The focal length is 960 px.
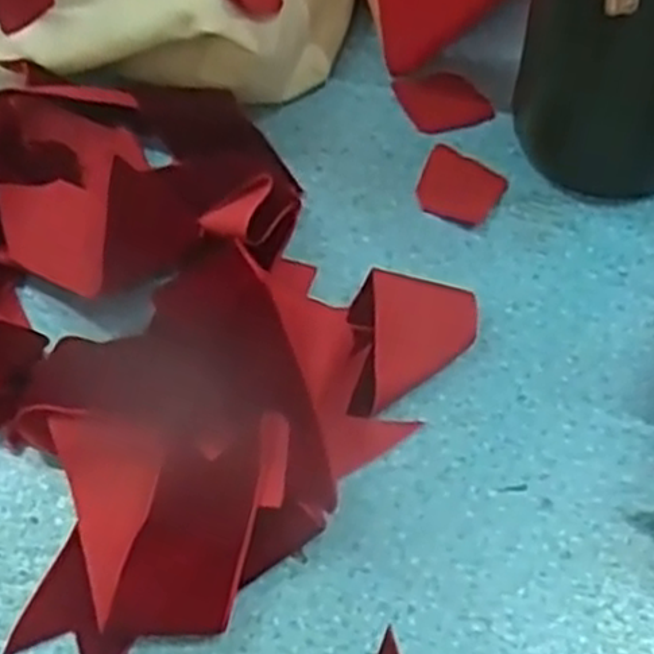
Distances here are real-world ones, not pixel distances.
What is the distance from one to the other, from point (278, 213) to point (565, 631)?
18.7 cm

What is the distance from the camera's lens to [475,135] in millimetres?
437

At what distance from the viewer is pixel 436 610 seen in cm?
31.5

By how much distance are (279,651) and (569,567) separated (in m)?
0.102

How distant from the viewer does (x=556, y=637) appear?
309 millimetres

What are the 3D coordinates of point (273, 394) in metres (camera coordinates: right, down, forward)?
(-0.019, 0.024, 0.334)

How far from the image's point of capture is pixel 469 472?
0.344 m

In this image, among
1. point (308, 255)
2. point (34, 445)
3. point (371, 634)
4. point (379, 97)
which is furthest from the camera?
point (379, 97)

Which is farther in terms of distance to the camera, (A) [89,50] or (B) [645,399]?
(A) [89,50]

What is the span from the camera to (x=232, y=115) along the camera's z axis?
0.424m

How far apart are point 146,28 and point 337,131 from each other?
0.307 feet

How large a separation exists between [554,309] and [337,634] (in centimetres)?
15.5

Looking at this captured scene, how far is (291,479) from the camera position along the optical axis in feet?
1.066

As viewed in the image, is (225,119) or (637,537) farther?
(225,119)

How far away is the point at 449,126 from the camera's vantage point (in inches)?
17.31

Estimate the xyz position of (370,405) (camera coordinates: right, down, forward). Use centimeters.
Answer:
(1.6, 2.9, 35.2)

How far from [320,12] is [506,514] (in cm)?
24.5

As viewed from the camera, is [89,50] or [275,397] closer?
[275,397]

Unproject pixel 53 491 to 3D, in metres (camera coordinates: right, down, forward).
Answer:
(-0.099, 0.060, 0.343)

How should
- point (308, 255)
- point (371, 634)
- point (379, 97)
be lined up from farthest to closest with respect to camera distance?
point (379, 97)
point (308, 255)
point (371, 634)

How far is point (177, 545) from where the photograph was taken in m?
0.311

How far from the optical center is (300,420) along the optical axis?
331 millimetres

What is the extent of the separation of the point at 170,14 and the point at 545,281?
0.610 ft
